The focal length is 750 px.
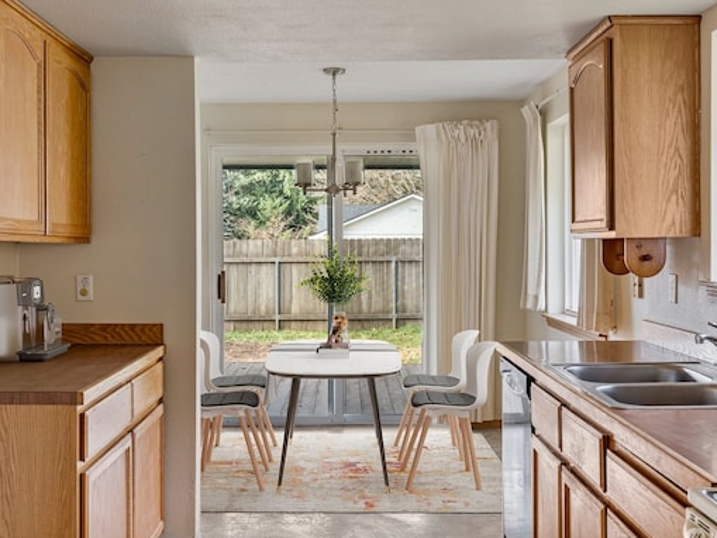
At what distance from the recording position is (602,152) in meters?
2.90

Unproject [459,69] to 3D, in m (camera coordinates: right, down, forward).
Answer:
(0.60, -1.18, 4.47)

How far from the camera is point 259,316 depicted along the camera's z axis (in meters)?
5.62

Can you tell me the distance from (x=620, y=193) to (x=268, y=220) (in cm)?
327

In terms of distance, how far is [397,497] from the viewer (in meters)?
4.05

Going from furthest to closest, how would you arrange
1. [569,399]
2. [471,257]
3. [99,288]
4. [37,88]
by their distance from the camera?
1. [471,257]
2. [99,288]
3. [37,88]
4. [569,399]

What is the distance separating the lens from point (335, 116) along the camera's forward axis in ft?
18.0

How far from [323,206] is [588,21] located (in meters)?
3.11

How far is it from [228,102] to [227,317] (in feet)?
5.19

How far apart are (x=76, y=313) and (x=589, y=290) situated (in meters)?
2.43

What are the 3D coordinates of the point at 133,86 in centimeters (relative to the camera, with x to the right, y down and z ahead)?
(-99, -80, 328)

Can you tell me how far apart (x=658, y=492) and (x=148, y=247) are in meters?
2.35

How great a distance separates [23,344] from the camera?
2842 mm

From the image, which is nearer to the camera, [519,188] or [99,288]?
[99,288]

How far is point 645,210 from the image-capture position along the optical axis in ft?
9.26

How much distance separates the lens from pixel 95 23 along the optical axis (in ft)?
9.05

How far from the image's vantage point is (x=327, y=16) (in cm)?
268

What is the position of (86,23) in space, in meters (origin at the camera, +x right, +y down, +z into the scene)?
(-1.01, -0.91, 2.76)

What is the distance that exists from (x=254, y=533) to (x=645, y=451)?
2.29m

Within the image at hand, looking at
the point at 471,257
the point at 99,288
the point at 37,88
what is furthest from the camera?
the point at 471,257

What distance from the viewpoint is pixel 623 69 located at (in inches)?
111

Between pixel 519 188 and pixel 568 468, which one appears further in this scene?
pixel 519 188
